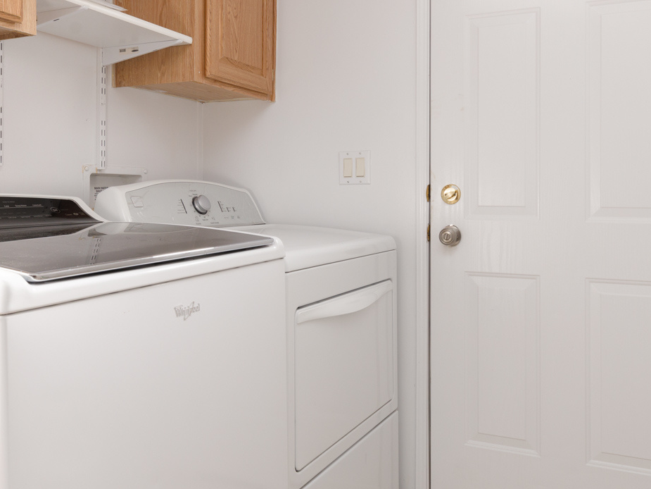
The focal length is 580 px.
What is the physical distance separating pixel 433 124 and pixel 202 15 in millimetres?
818

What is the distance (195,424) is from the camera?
1113 mm

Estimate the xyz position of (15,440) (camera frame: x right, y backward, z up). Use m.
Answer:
(-0.40, -0.84, -0.25)

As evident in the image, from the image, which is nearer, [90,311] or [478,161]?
[90,311]

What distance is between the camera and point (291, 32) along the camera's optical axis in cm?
216

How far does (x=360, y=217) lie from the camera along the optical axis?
207cm

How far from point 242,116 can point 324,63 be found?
0.41 metres

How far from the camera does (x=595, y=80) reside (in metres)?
1.66

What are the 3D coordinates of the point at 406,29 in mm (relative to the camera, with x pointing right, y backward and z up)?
(287, -1941, 754)

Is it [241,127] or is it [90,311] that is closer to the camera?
[90,311]

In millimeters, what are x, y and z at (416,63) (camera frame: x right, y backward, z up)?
(318, -1924, 629)

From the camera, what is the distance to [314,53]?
212cm

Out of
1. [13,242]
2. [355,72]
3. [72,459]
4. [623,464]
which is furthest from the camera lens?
[355,72]

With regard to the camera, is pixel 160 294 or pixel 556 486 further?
pixel 556 486

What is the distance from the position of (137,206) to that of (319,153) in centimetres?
69

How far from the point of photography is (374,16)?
78.5 inches

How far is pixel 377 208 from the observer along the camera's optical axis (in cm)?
204

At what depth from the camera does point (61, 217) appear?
5.42ft

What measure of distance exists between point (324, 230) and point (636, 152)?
105cm

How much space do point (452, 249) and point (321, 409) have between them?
2.34ft

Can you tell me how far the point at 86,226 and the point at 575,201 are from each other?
140 cm

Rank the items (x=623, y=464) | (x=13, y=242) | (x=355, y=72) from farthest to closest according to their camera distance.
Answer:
1. (x=355, y=72)
2. (x=623, y=464)
3. (x=13, y=242)

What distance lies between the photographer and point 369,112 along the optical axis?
79.8 inches
